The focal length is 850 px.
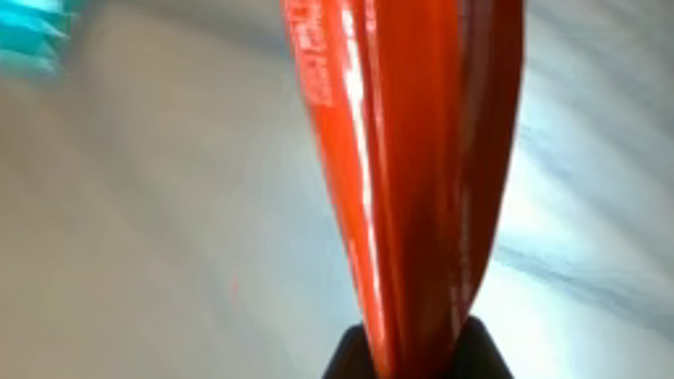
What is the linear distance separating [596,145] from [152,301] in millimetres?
121

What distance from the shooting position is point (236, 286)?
0.20m

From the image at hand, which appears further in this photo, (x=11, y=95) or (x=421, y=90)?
(x=11, y=95)

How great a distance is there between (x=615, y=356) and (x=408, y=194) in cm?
10.4

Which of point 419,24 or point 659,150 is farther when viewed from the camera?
point 659,150

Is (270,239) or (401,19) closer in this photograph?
(401,19)

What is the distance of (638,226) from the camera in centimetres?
15.1

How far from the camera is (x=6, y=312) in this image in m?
0.25

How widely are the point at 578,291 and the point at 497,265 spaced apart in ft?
0.05

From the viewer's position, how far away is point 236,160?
0.19 metres

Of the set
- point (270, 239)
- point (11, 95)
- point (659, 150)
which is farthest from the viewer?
point (11, 95)

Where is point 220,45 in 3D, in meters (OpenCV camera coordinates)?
(-0.026, -0.032, 0.189)

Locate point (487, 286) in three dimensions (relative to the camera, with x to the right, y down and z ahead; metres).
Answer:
(0.030, 0.019, 0.171)

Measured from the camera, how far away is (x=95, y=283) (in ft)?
0.75

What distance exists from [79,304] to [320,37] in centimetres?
18.2

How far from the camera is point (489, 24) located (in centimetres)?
7.3

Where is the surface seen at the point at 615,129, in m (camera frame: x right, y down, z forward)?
(0.050, -0.011, 0.149)

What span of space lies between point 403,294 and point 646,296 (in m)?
0.09

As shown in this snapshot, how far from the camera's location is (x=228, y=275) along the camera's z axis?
0.672 feet

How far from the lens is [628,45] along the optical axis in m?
0.14

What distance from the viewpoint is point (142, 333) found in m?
0.23

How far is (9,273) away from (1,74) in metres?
0.06

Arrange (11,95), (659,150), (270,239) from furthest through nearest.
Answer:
1. (11,95)
2. (270,239)
3. (659,150)
